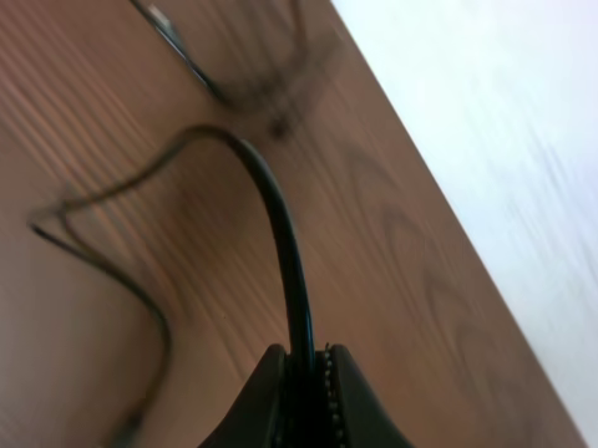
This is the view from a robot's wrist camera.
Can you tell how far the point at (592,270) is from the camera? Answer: 477 mm or so.
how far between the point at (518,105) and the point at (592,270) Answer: Best guess: 232 mm.
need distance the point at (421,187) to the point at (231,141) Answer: Around 267 mm.
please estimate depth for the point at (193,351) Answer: It's about 351 mm away.
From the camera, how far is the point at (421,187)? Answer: I'd say 528 mm.
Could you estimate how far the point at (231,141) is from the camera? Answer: About 388 mm.
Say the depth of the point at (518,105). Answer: 406 mm.
